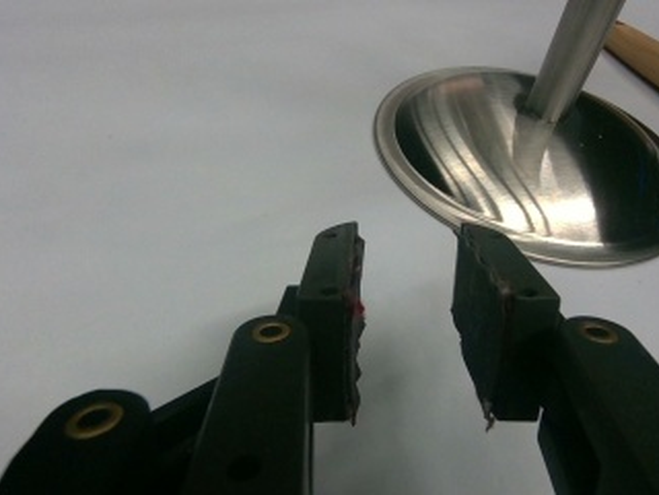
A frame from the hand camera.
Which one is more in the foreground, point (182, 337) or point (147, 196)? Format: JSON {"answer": "point (182, 337)"}
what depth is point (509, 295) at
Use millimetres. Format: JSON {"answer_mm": 73}
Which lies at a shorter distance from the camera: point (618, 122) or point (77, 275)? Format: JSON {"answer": "point (77, 275)"}
